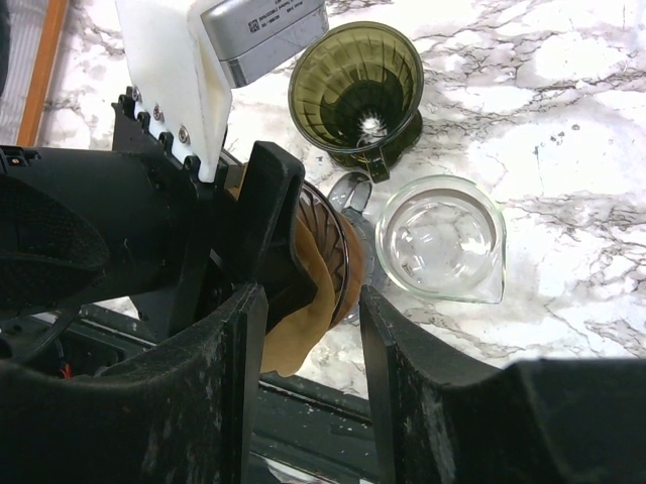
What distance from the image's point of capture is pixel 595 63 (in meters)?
0.33

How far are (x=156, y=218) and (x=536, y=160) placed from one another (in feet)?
1.04

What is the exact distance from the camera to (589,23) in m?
0.33

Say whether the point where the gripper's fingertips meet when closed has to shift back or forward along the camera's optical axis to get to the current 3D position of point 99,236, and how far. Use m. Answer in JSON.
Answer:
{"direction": "back", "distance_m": 0.027}

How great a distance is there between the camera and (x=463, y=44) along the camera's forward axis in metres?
0.36

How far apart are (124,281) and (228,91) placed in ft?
0.25

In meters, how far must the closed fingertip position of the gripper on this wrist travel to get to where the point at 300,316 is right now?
0.04

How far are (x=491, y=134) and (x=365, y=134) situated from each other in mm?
113

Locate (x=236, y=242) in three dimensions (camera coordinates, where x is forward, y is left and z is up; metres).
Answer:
(0.154, 0.035, 0.001)

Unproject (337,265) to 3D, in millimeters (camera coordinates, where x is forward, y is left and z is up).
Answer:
(211, -6, -11)

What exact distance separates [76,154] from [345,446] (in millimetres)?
331

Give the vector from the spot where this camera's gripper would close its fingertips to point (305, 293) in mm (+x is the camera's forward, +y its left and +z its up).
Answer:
(39, 4, -4)

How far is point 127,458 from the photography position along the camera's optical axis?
0.181 feet

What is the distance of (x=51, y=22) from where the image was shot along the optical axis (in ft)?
1.59

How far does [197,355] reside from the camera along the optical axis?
0.08 metres

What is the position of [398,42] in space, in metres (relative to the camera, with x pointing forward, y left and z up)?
(0.298, -0.055, 0.153)

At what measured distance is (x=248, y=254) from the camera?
151 mm

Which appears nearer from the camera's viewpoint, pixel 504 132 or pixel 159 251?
pixel 159 251

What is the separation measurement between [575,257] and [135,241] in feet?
1.08

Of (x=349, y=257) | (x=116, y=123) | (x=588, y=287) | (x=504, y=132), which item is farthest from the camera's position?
(x=504, y=132)

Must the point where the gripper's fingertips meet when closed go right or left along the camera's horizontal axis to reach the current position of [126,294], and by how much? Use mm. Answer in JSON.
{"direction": "left", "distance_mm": 70}

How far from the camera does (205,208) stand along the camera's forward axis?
0.437 ft

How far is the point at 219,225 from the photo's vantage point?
15.1cm

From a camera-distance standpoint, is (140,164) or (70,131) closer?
(140,164)

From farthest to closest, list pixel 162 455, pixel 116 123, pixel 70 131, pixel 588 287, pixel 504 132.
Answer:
pixel 70 131, pixel 504 132, pixel 588 287, pixel 116 123, pixel 162 455

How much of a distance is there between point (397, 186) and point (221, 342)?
0.30 m

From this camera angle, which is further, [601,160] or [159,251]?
[601,160]
